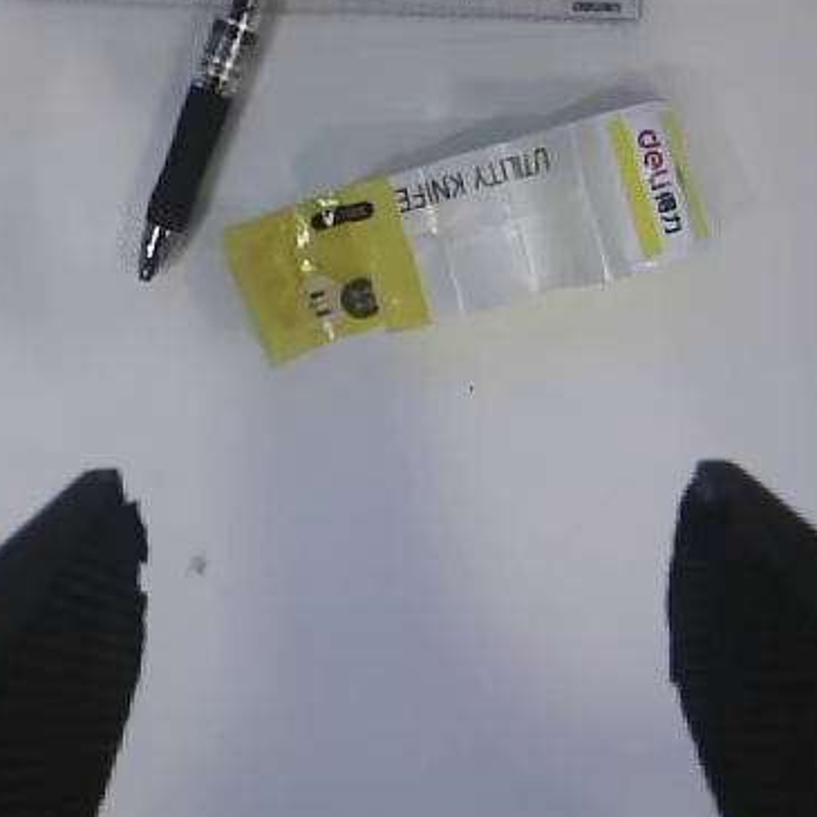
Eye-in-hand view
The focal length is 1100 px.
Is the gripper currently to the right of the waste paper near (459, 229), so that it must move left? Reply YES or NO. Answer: NO
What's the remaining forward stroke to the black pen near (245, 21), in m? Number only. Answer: 0.185
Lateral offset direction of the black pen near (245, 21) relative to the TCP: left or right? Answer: left
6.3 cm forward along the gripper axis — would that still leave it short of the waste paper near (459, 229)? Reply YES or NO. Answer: YES
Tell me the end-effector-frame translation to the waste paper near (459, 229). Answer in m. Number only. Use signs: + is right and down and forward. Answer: [0.018, 0.029, 0.147]
